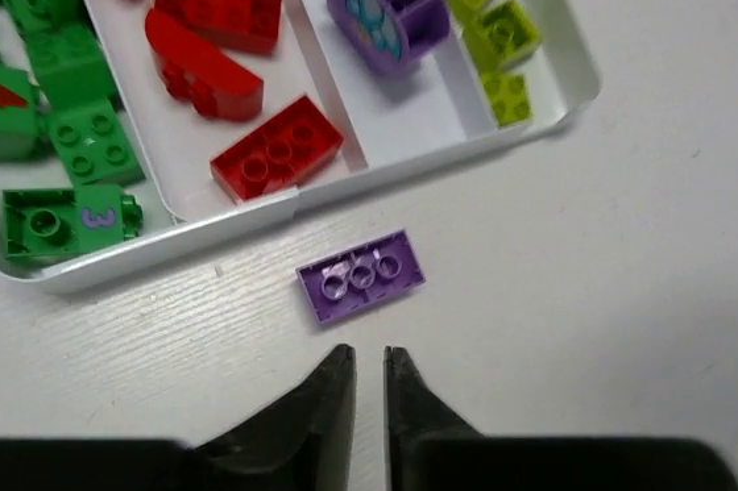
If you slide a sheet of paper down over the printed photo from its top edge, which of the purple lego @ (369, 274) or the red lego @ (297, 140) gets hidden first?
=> the red lego
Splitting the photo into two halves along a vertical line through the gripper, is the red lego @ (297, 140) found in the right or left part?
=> left
